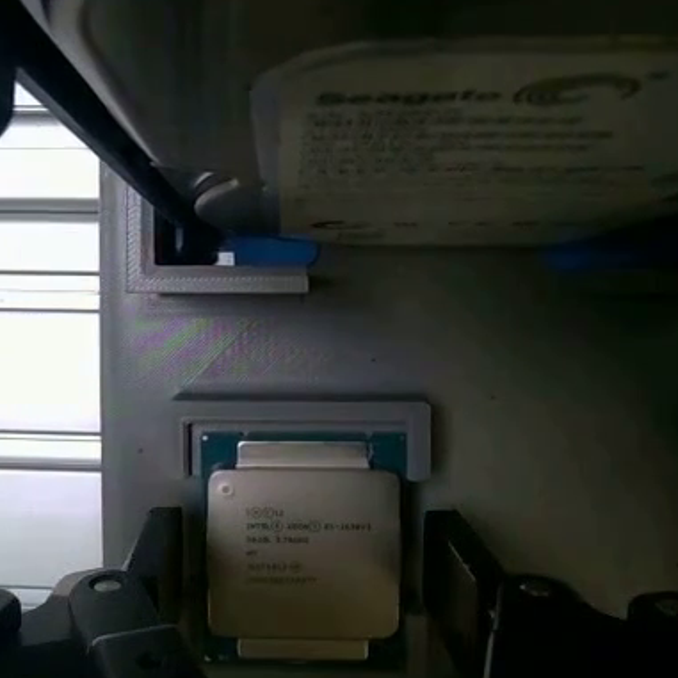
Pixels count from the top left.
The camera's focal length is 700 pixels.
The cpu is approximately 0.042 m in width.
The cpu has a depth from the camera of 0.149 m.
The z-distance from the camera to the holder is 0.153 m.
The range from the camera to the hard drive is 0.062 m.
